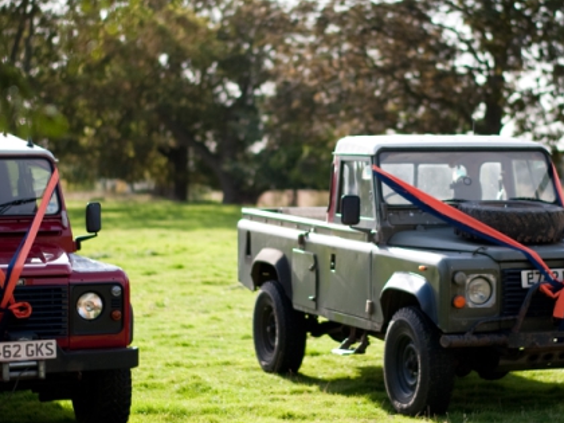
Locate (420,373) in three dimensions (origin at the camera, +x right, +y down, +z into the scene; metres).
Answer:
(0.98, 1.14, 8.84)

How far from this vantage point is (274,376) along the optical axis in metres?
11.1

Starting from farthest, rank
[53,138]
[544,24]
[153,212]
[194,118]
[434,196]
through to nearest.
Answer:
[194,118]
[153,212]
[544,24]
[434,196]
[53,138]

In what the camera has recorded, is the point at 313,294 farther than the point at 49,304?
Yes

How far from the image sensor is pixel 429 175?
9.95 m

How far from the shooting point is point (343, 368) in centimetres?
1141

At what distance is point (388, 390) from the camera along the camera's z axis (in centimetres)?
939

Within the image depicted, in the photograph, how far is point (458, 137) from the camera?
10365mm

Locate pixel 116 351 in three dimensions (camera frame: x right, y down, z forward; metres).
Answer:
(-1.07, 0.91, 8.28)

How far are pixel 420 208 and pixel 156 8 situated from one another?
1395 inches

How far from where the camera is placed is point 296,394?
10274mm

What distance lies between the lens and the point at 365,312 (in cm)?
971

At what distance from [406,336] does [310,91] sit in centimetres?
2433

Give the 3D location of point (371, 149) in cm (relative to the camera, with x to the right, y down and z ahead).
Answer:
(72, -50, 1005)

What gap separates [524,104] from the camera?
2903 centimetres

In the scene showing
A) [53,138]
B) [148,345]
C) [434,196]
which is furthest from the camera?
[148,345]

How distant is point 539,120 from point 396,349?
20.8 m

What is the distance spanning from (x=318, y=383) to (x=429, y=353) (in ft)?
7.29

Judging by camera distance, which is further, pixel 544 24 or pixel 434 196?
pixel 544 24

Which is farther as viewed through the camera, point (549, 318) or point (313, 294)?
point (313, 294)

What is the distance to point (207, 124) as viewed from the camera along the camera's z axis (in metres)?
55.7

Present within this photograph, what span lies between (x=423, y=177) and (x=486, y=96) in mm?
20040

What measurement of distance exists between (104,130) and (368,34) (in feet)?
83.3
